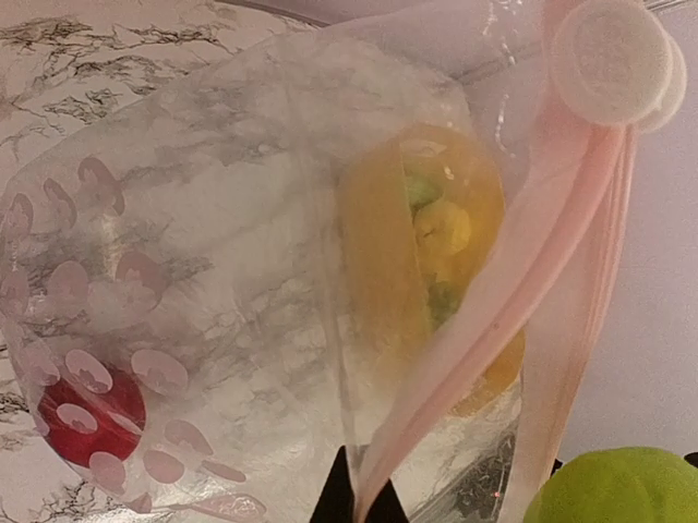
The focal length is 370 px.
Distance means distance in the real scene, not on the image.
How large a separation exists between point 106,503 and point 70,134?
1.027 ft

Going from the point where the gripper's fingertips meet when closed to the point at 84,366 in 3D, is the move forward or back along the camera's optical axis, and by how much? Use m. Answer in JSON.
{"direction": "forward", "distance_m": 0.141}

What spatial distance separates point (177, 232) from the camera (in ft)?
0.983

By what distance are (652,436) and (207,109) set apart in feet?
2.953

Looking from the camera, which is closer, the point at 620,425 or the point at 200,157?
the point at 200,157

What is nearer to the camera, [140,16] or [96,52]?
[96,52]

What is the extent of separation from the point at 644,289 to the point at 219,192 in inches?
26.59

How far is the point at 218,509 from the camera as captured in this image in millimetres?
285

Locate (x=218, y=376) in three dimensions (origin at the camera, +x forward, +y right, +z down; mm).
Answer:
(313, -126, 99)

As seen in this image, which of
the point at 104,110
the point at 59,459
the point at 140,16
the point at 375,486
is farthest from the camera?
the point at 140,16

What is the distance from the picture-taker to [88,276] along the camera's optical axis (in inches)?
9.69

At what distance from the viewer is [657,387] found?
503mm

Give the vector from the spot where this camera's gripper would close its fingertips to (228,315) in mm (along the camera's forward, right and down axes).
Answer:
(229, -117, -11)

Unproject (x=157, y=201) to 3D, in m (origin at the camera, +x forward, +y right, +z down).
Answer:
(0.293, -0.177, -0.061)

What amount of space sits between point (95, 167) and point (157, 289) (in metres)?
0.122

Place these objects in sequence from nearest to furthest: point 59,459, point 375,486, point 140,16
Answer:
1. point 375,486
2. point 59,459
3. point 140,16

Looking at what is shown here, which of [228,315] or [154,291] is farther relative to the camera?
[228,315]

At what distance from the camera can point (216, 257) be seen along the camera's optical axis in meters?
0.319

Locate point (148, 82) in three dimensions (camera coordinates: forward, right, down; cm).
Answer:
(28.5, -19.9, -18.0)

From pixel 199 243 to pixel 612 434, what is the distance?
800 mm

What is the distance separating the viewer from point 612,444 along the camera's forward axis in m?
0.575

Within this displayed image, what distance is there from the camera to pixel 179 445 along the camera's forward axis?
28.2 centimetres

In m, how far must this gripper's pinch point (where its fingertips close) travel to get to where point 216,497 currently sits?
0.289

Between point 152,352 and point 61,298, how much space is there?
91 millimetres

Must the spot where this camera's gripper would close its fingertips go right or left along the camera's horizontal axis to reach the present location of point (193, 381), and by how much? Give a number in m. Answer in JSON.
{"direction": "left", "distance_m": 0.146}

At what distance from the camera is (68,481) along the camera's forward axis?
198mm

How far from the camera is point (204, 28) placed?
327 mm
